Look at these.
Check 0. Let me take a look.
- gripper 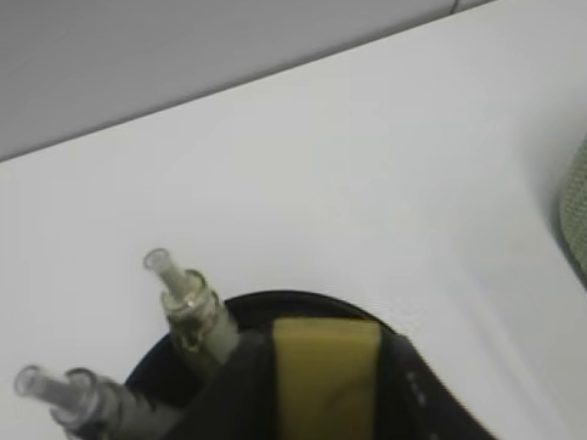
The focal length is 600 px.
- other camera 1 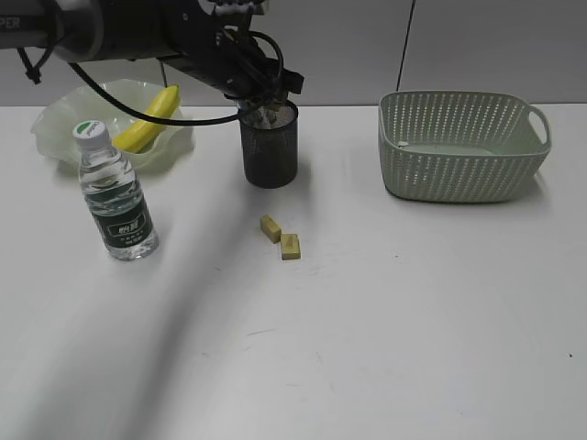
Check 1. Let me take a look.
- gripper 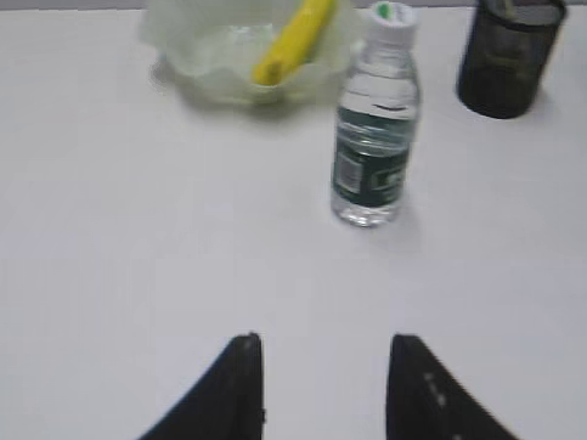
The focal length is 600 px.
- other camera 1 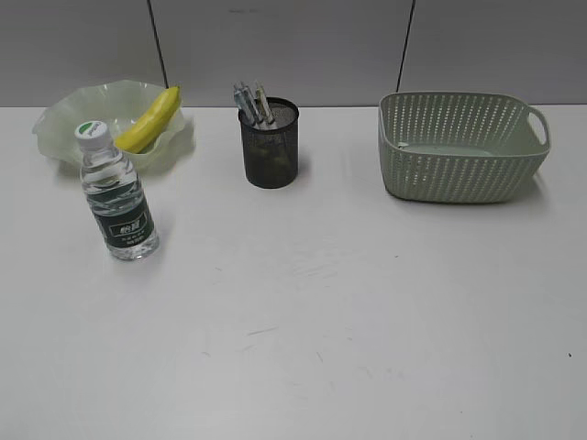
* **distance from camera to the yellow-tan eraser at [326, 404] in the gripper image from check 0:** 0.106 meters
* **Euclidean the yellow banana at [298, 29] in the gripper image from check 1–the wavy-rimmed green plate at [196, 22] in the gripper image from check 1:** 0.121 meters
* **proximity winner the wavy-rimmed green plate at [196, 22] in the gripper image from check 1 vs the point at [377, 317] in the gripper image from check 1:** The point at [377, 317] in the gripper image from check 1
